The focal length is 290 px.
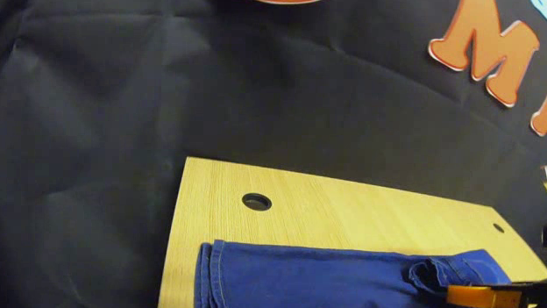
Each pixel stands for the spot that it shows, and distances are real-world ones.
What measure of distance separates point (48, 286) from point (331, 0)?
0.782m

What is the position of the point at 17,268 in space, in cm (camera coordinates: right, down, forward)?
(-41.4, 18.6, 27.3)

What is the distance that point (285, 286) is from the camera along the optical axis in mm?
305

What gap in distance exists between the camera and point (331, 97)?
1.795ft

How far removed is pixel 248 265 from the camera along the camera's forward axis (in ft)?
1.031

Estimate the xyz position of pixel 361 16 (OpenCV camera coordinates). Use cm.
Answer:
(16.7, -29.7, 44.9)

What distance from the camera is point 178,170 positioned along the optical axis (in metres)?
0.563

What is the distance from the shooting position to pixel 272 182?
0.579 m

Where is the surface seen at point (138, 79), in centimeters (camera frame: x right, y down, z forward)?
(-22.2, -15.4, 42.7)

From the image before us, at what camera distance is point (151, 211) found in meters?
0.529

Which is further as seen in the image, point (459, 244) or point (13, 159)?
point (459, 244)

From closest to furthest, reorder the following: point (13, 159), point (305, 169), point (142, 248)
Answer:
point (13, 159) → point (142, 248) → point (305, 169)

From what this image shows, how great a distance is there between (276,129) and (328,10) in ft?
0.953

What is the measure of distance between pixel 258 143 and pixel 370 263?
0.344 metres

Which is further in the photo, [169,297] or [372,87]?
[372,87]

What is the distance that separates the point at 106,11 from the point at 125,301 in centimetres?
65.1

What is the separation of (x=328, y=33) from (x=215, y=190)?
1.285ft

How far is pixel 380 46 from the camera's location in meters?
0.487

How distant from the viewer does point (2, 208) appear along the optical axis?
0.937 ft

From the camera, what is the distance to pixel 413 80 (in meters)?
0.531

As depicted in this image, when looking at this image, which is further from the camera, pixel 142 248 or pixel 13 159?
pixel 142 248

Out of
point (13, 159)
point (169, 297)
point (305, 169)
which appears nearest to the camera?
point (169, 297)
